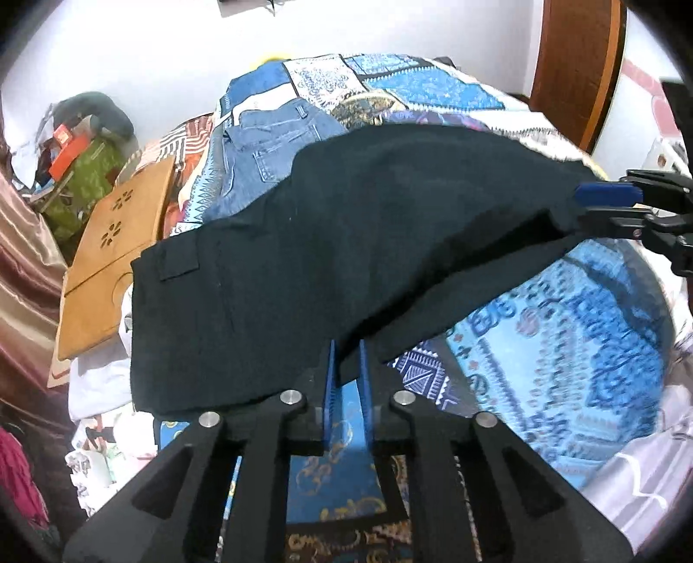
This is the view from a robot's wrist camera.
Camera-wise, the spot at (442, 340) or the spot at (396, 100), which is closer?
spot at (442, 340)
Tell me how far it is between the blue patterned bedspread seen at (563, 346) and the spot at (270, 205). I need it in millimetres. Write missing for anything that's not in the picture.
261
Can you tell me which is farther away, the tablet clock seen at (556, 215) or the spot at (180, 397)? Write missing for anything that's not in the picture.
missing
